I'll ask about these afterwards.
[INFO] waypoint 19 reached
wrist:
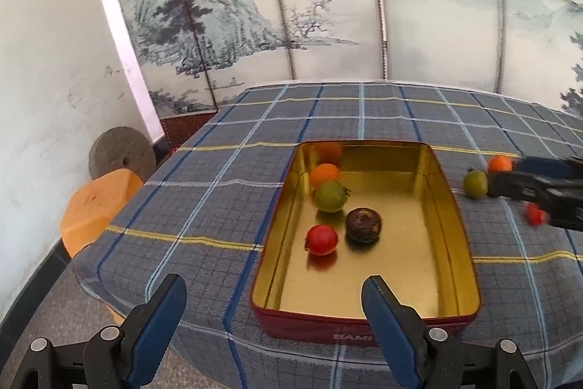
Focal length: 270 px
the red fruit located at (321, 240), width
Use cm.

Just about 3.2 centimeters.

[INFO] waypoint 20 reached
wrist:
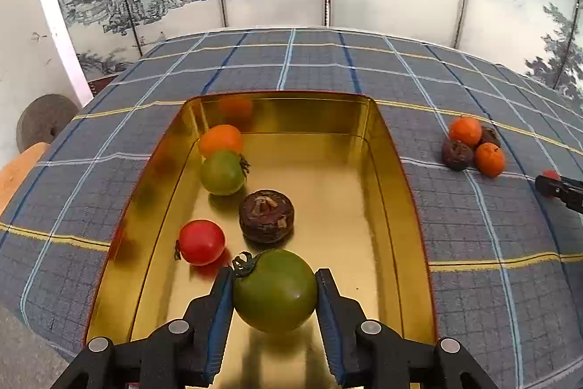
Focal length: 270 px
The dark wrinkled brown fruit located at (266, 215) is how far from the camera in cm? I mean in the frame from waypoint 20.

It's about 17.7 centimeters away.

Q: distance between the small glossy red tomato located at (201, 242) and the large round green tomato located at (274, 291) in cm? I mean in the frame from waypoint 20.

Close to 8.1 centimeters.

